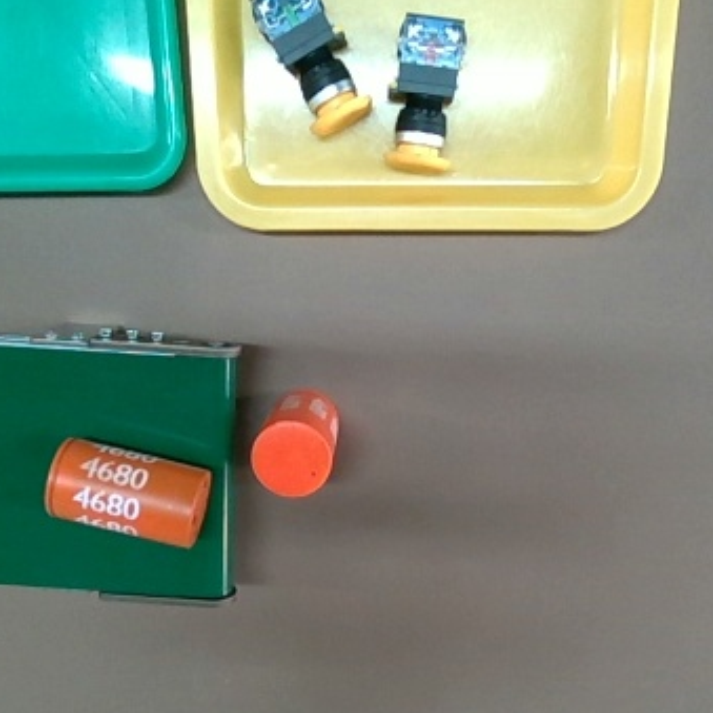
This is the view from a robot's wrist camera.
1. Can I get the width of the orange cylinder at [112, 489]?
Something like 0.045m.
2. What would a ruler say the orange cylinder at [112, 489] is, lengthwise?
About 0.088m, I think.
